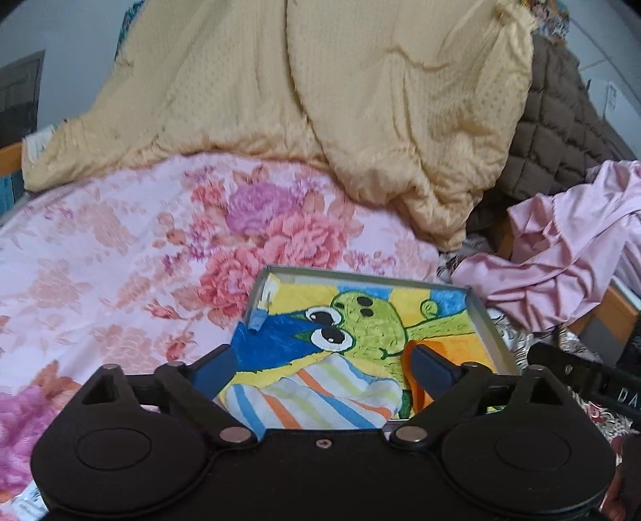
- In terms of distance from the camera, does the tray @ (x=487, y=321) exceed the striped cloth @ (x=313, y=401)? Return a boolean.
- true
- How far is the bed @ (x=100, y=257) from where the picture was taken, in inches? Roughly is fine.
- Looks like 13 in.
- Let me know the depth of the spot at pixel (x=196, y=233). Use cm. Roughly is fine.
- Approximately 45 cm.
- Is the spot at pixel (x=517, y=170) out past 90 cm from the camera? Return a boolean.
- false
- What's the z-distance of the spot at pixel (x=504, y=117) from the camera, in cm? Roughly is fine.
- Maybe 48 cm.
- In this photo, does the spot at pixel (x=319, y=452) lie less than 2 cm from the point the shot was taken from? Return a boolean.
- false
